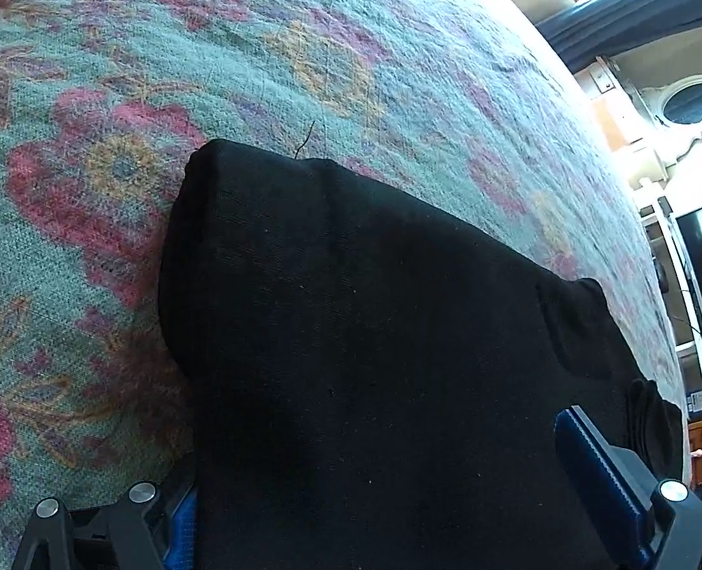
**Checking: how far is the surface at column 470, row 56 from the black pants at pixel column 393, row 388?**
Approximately 0.443 m.

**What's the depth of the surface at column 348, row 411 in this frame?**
Approximately 0.115 m.

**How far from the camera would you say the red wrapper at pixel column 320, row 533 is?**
I can't tell, because I don't see any red wrapper.

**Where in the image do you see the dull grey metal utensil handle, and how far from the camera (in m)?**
I can't see the dull grey metal utensil handle here.

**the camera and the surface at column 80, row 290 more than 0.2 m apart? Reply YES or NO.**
NO.

